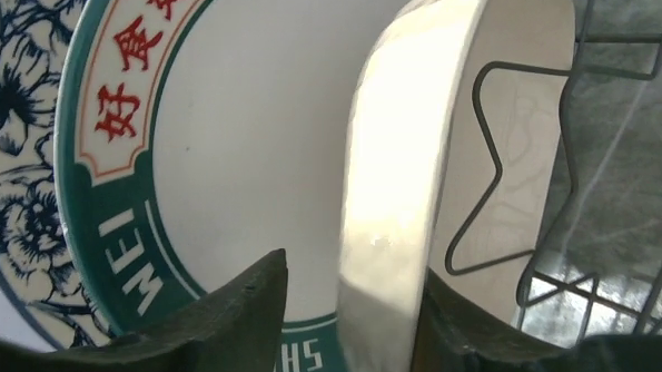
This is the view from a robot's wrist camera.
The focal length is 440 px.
<question>What's the horizontal offset of the teal-banded plate @ (248, 133) from the tool tip in this view? Answer in mm.</question>
<answer>left: 32</answer>
<question>State the lateral offset of the cream bowl @ (404, 188) with respect to the gripper tips. Answer in mm.</question>
<answer>right: 16</answer>
<question>Along the gripper's pointing direction, how far is the fingertip plane from the teal-banded plate @ (248, 133)? Answer in mm. Digits only.</question>
<answer>33</answer>
